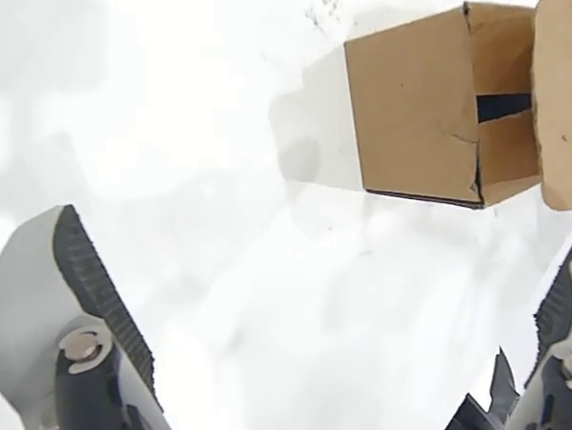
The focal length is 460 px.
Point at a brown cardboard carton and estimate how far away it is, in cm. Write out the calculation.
Position in the image: (468, 100)
Endpoints: (463, 4), (469, 205)
Size in pixels = √((469 − 463)² + (205 − 4)²) = 201 px
True size ≈ 8.3 cm
Depth = focal length × true size / size in pixels = 460 × 8.3 / 201 = 19.0 cm
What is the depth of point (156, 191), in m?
0.20
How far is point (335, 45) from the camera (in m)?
0.24
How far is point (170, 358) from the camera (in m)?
0.21
